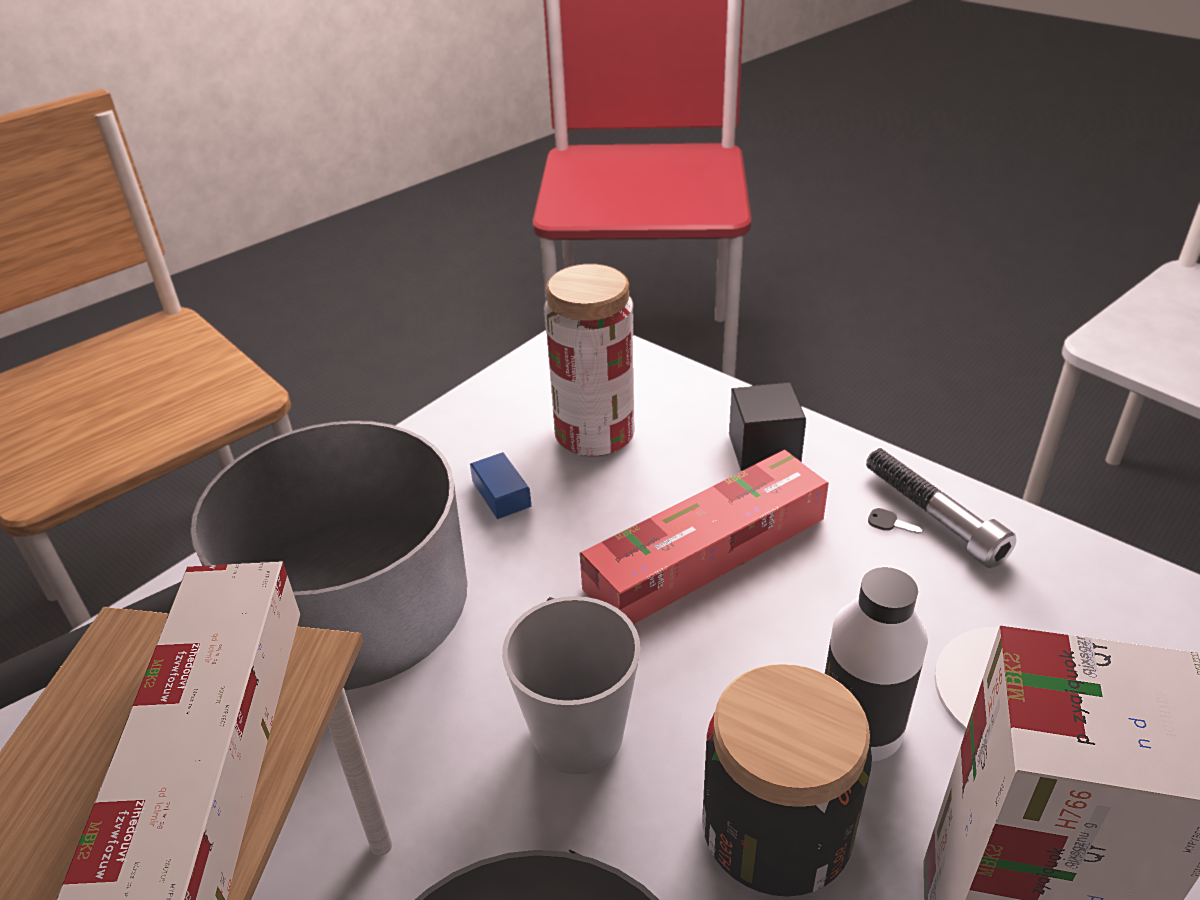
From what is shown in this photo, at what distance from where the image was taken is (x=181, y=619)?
1.435 feet

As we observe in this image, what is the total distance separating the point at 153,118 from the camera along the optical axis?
263.1 centimetres

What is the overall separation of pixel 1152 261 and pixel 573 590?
2.581 m

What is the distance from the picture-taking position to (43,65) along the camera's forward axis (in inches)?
94.73

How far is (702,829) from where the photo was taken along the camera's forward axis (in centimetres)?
57.0

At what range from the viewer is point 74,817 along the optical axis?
1.334ft

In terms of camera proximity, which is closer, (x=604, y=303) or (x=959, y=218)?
(x=604, y=303)

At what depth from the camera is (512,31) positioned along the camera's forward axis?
3.259 meters

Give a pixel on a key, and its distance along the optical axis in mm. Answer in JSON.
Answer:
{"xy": [889, 521], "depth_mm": 756}

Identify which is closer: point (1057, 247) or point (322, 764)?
point (322, 764)

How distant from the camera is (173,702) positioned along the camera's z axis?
40.3 cm

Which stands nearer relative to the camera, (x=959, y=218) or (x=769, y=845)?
(x=769, y=845)

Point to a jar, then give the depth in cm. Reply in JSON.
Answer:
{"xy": [591, 359], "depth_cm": 76.4}

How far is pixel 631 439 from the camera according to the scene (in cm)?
83.9

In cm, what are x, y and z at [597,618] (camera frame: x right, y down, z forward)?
(-0.2, 10.1, 60.0)

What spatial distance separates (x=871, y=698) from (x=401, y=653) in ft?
0.975

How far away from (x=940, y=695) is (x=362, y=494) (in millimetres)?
434

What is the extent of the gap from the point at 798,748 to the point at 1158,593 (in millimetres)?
356

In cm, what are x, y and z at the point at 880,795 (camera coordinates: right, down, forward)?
(16.3, 20.1, 58.2)
